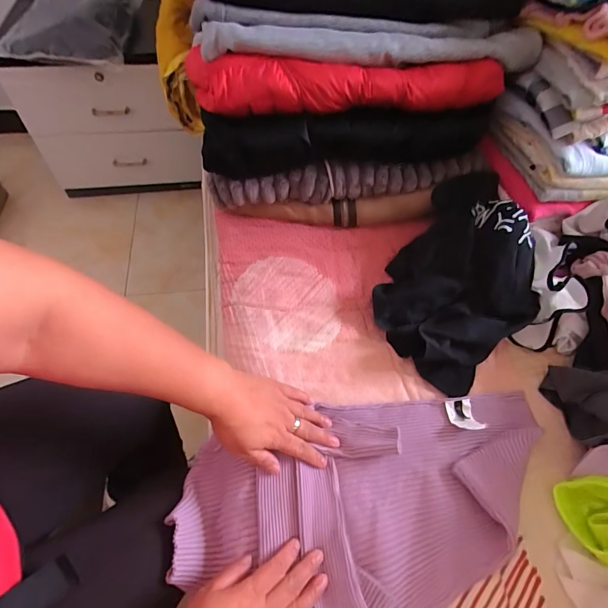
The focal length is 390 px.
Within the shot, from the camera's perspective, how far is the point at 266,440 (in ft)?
1.429

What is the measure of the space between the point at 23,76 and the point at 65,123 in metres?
0.149

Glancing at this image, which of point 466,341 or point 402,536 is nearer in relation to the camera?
point 402,536

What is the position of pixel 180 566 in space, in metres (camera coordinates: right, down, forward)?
(-0.134, 0.285, 0.421)

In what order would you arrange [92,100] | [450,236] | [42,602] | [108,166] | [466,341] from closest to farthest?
[42,602] → [466,341] → [450,236] → [92,100] → [108,166]

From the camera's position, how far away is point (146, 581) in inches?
15.96

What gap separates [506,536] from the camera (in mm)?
428

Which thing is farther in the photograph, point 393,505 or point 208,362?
point 393,505

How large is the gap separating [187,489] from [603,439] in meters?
0.503

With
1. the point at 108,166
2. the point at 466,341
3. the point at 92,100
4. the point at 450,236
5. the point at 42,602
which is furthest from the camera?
the point at 108,166

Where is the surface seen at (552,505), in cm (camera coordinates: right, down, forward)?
(29.6, 24.0, 46.2)

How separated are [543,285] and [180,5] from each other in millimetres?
809

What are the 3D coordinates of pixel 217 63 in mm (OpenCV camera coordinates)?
(-125, -344, 554)

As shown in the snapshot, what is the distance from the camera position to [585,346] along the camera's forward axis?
22.04 inches

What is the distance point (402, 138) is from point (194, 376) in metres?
0.491

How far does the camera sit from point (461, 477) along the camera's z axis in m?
0.466

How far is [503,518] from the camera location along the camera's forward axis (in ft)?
1.433

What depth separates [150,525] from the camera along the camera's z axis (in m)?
0.442

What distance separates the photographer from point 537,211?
0.630 m

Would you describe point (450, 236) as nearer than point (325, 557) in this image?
No

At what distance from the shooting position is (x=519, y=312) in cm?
56.5

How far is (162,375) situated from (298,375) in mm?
232

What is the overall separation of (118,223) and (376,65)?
112.4 centimetres
